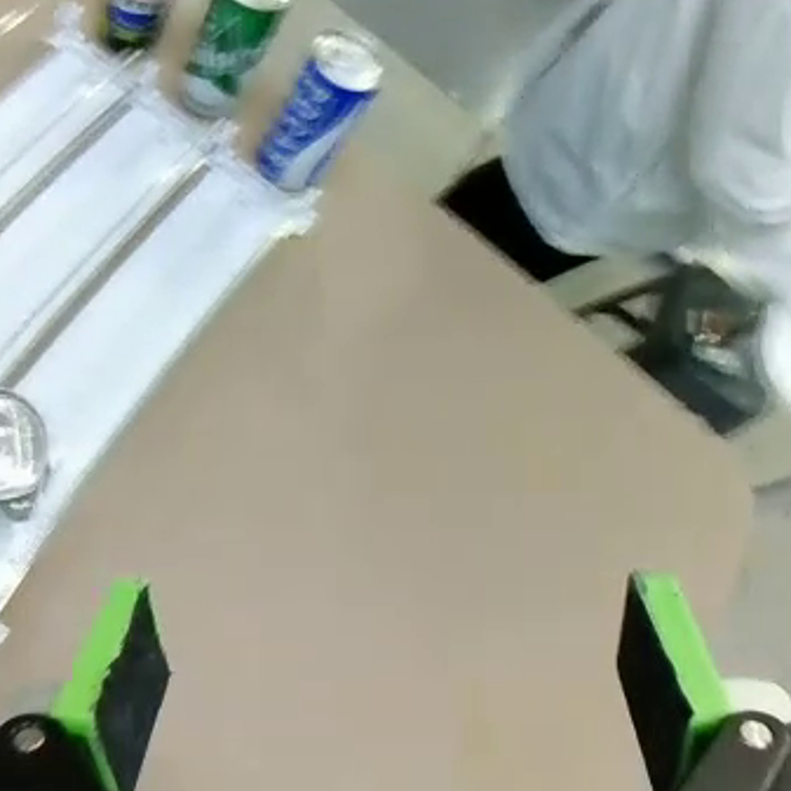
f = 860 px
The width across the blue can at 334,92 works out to 4 centimetres.
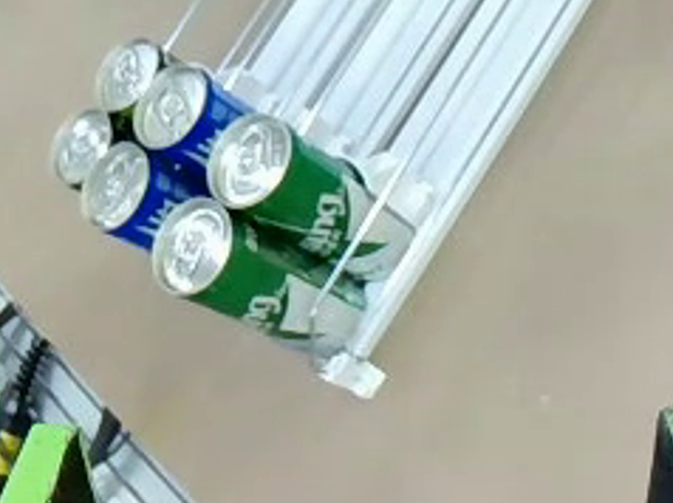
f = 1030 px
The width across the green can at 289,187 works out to 5 centimetres.
